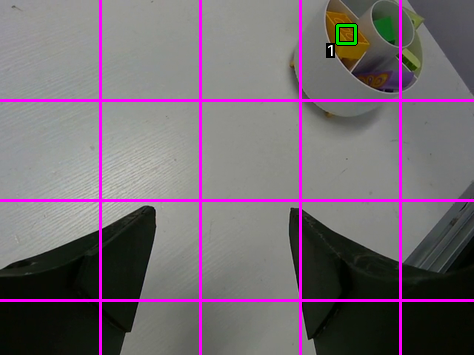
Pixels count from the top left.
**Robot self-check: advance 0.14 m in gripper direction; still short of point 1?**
Yes.

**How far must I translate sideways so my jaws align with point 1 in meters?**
0.133 m to the right.

